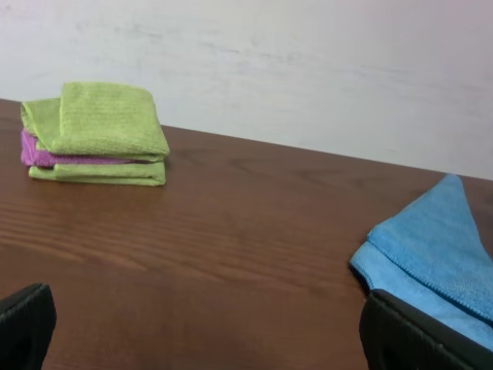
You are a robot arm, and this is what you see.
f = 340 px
- L/R of the ribbed blue cloth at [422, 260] w.r.t. gripper: Right
- the ribbed blue cloth depth estimate: 37.6 centimetres
